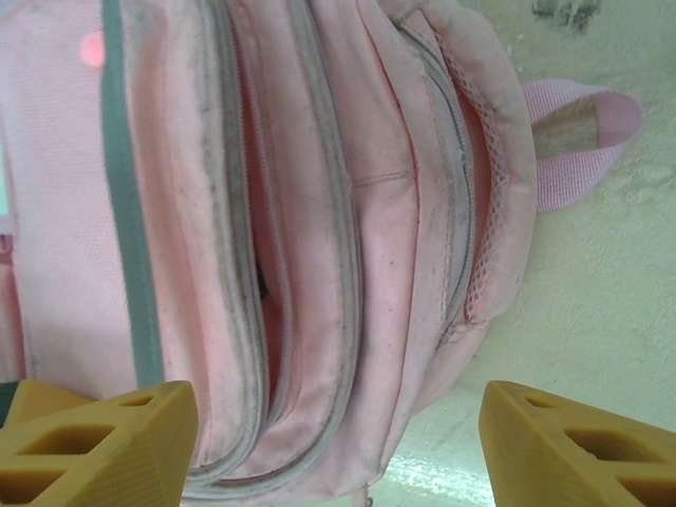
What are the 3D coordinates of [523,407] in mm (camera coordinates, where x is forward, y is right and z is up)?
(77, 35, -29)

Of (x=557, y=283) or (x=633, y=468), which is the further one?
(x=557, y=283)

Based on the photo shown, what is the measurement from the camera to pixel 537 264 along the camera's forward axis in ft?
0.683

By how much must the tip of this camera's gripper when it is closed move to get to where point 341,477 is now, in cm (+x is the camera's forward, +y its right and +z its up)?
(6.7, 0.0, -5.3)

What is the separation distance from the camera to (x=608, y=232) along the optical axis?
0.637ft

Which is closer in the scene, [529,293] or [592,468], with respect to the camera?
[592,468]

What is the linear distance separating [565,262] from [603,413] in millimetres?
144

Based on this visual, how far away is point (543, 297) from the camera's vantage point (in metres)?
0.207

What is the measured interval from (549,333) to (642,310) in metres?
0.041

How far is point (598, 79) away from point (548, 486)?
199mm

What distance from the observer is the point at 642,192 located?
188 mm

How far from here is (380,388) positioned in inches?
5.75

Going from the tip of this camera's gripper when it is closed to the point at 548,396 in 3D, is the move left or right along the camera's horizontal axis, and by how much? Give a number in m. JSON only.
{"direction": "right", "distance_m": 0.041}

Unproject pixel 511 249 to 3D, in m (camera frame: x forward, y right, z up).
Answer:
(0.171, 0.071, 0.001)

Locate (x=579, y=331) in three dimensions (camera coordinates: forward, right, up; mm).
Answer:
(200, 117, -38)

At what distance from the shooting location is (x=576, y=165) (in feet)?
0.636

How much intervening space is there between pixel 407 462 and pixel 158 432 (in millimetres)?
197

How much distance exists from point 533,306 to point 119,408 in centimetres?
19.2

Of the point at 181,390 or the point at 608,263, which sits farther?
the point at 608,263

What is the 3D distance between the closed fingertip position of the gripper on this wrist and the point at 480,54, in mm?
142

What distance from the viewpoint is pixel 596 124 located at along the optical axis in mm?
196

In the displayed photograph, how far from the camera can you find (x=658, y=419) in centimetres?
18.5

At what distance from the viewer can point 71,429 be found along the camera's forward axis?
0.236 feet

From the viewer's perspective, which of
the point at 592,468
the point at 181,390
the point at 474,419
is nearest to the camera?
the point at 592,468

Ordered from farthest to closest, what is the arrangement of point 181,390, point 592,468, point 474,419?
point 474,419, point 181,390, point 592,468

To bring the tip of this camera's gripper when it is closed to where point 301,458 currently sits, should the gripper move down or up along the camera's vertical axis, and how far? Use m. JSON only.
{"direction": "down", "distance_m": 0.042}

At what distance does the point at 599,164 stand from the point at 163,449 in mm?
209
